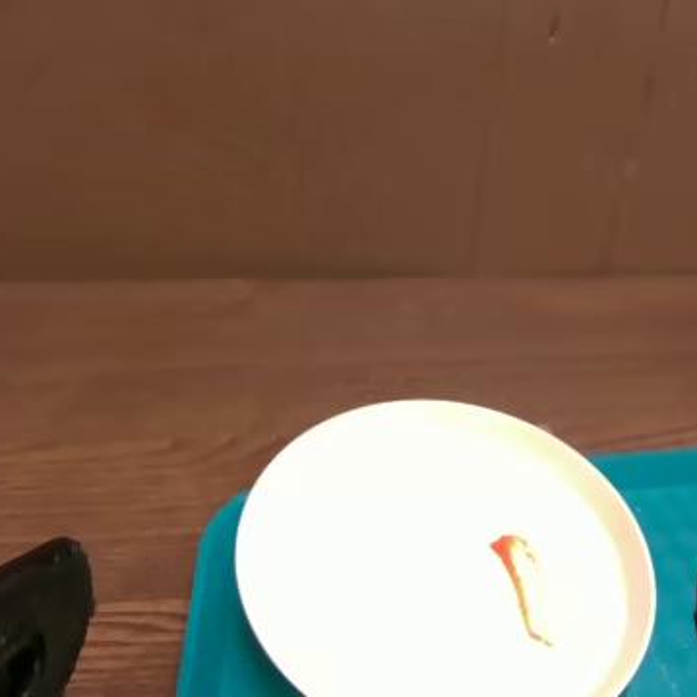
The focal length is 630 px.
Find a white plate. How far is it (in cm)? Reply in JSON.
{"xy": [386, 496], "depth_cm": 32.7}
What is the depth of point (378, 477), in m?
0.332
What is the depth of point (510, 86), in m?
0.531
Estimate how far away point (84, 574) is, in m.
0.095
